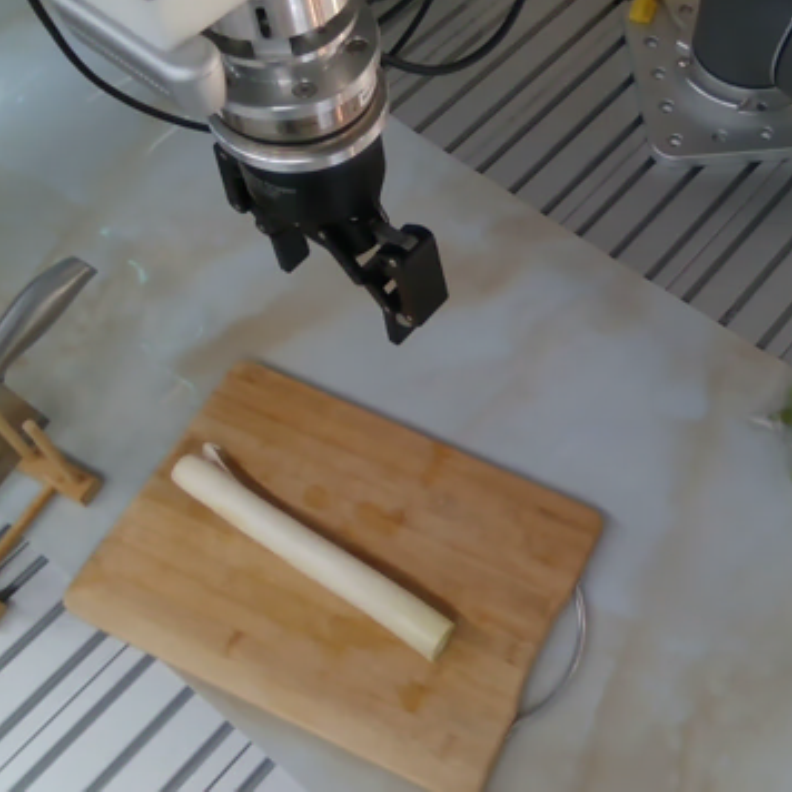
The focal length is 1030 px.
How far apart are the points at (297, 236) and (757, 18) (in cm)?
49.9
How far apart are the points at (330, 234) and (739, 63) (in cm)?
55.7
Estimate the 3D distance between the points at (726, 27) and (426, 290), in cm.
51.5
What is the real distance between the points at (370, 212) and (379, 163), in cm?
2.7
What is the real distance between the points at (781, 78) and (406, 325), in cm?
50.2
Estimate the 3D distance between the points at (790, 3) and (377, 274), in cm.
52.1
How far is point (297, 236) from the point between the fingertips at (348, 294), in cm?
4.8
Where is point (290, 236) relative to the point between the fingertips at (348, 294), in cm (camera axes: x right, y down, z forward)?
-3.4, -3.5, -0.9
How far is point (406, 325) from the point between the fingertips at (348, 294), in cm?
6.2
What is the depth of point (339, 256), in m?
0.57
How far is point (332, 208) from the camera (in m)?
0.53
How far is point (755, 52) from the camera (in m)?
0.94
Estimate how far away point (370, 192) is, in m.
0.54
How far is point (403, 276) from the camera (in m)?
0.55
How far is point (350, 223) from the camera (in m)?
0.55
